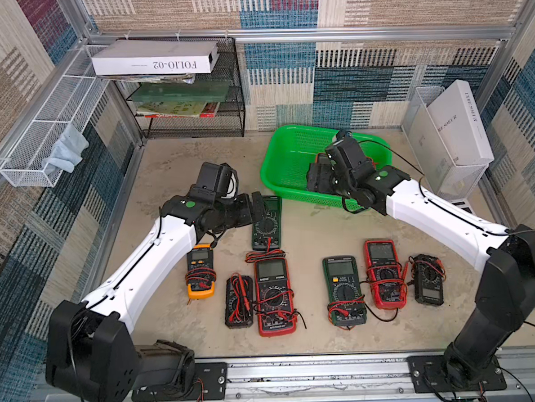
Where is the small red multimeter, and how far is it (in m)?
(388, 278), 0.839 m
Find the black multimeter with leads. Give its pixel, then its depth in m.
(239, 303), 0.813 m
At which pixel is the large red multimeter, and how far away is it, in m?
(274, 295), 0.830 m
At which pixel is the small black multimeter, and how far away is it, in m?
(420, 296), 0.833 m
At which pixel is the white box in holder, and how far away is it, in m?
(454, 114), 0.983 m
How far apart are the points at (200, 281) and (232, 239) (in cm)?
15.6
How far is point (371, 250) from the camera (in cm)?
89.3
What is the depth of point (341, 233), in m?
0.98
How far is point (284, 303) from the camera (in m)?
0.82
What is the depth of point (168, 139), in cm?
124.4
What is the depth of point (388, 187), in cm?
59.3
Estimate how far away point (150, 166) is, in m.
1.14
